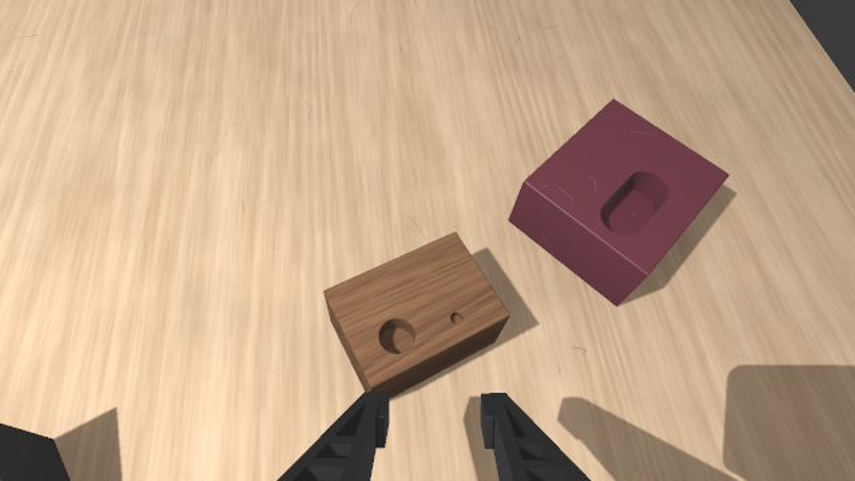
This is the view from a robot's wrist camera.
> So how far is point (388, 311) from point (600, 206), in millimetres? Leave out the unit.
106
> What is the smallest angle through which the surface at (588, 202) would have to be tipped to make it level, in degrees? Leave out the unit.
0
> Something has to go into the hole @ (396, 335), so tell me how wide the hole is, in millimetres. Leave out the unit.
14
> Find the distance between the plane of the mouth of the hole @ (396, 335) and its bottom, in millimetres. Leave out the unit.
10
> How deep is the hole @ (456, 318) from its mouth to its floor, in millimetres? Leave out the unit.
3
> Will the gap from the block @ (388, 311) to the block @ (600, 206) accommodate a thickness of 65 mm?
No.
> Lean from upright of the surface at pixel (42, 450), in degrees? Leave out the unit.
0
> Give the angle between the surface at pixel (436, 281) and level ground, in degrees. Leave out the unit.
0
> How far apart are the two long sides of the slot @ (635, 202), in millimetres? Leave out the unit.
19
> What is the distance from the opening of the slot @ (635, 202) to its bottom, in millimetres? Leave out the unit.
14
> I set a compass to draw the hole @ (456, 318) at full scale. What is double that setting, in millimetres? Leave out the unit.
5
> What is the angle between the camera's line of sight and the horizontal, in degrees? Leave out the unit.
60
